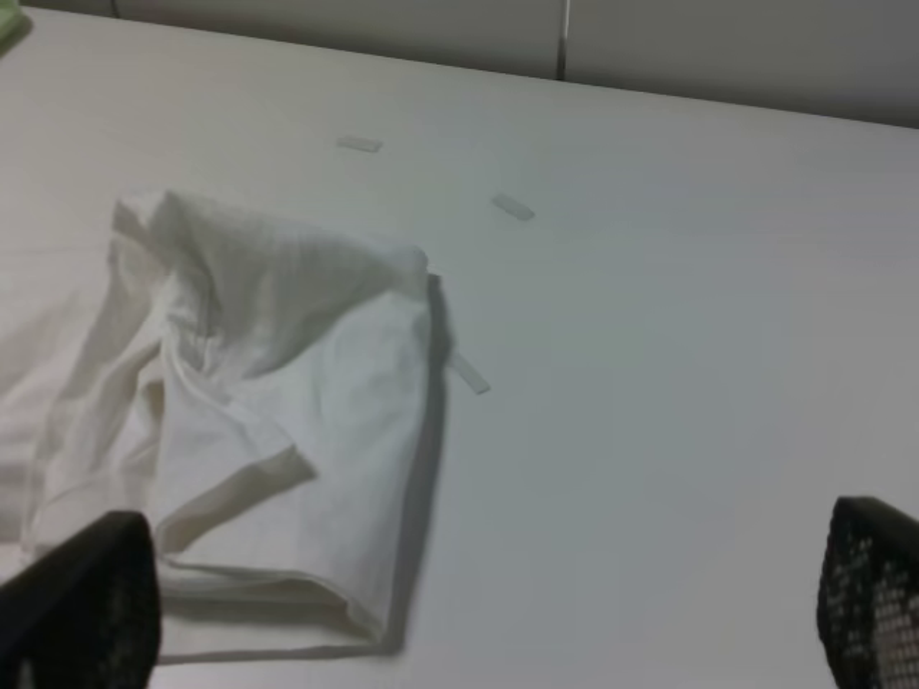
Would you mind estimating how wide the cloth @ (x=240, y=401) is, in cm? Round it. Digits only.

19

